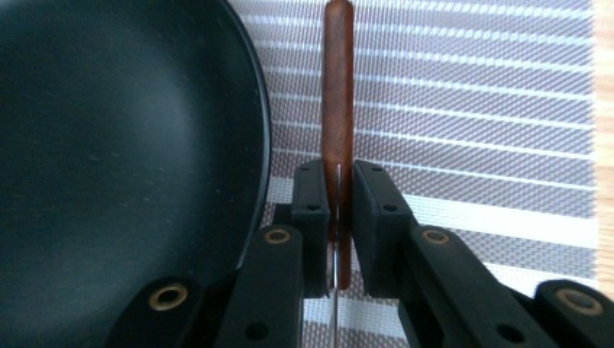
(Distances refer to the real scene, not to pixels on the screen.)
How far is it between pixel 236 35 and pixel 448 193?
113 millimetres

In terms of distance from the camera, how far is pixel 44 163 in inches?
5.99

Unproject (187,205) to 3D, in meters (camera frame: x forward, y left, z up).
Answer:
(0.140, 0.053, -0.014)

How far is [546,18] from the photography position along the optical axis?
0.475 ft

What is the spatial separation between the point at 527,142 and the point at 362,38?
3.47 inches

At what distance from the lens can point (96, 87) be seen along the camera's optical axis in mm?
156

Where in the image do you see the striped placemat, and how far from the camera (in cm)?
[471,145], 13.8 cm

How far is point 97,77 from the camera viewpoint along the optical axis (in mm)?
157

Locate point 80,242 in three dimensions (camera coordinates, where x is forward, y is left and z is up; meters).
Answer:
(0.143, 0.104, -0.032)

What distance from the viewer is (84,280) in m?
0.139

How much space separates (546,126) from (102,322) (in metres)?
0.208

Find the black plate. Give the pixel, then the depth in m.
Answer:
(123, 145), 0.149 m

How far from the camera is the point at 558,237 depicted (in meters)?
0.128

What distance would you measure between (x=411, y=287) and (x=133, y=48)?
16.5cm

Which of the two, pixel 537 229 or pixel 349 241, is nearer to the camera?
pixel 349 241

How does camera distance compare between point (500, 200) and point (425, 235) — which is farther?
point (500, 200)

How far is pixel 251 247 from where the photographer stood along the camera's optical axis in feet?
0.226

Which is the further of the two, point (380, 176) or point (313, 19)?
point (313, 19)

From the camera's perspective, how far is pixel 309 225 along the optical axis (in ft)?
0.256
